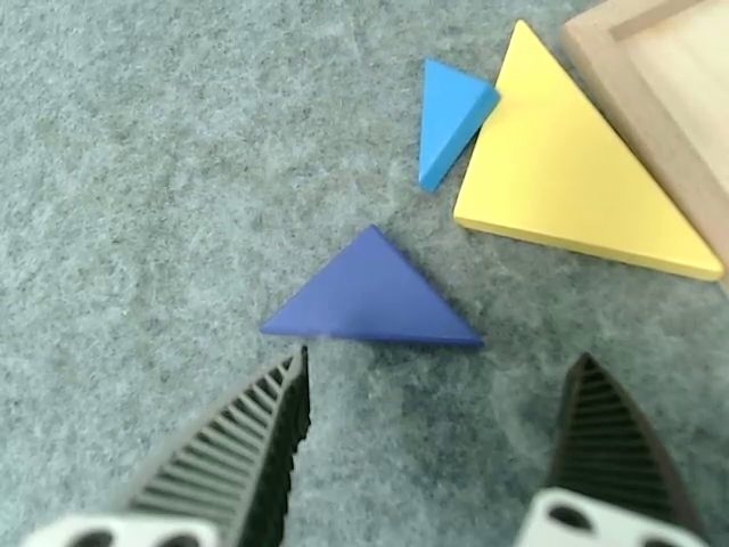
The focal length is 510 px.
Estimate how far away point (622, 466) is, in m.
0.09
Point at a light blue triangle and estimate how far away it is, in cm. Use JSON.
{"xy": [459, 101], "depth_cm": 15.7}
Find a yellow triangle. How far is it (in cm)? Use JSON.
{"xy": [553, 179], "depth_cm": 14.6}
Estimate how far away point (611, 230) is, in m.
0.14
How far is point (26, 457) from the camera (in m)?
0.19
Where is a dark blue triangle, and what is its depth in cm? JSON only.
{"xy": [368, 295], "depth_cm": 14.8}
